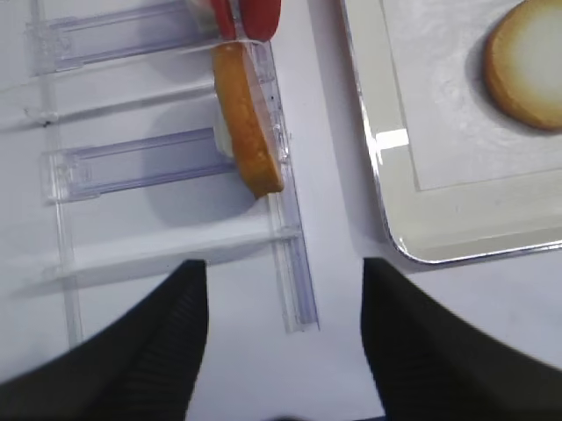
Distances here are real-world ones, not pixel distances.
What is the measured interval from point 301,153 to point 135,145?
0.125 meters

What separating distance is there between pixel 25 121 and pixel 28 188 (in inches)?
2.03

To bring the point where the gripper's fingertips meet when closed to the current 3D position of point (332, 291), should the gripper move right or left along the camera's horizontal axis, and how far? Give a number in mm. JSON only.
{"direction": "right", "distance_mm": 35}

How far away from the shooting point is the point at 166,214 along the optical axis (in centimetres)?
32.0

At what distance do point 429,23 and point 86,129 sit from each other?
0.268m

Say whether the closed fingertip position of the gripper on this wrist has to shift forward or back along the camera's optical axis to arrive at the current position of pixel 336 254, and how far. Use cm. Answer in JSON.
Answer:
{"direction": "forward", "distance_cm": 18.9}

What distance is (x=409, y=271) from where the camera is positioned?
12.07 inches

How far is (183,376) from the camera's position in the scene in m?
0.098

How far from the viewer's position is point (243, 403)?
30.3 cm

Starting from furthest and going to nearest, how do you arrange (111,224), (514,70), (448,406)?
(111,224) > (514,70) > (448,406)

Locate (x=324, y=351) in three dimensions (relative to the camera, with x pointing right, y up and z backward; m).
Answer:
(0.030, -0.113, -0.304)

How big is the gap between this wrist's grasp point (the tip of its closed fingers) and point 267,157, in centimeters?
11.4

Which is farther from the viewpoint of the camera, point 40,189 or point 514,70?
point 40,189

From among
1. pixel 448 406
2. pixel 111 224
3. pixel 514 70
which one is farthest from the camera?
pixel 111 224

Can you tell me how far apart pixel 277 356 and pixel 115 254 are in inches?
5.47

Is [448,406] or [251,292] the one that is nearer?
[448,406]

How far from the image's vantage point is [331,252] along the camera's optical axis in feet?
1.019

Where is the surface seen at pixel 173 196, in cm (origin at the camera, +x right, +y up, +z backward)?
(-8.1, -0.5, -32.0)

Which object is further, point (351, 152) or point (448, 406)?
point (351, 152)

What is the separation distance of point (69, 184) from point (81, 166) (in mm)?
16

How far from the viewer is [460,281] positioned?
11.96 inches

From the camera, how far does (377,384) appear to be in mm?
106

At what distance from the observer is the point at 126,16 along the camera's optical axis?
1.097 feet

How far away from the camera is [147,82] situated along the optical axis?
1.080 feet

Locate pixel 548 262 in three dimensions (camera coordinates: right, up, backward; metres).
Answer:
(0.185, -0.050, -0.302)

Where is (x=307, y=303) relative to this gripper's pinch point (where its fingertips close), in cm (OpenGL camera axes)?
(1.7, -5.3, -18.7)

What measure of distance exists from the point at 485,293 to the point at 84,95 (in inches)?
12.89
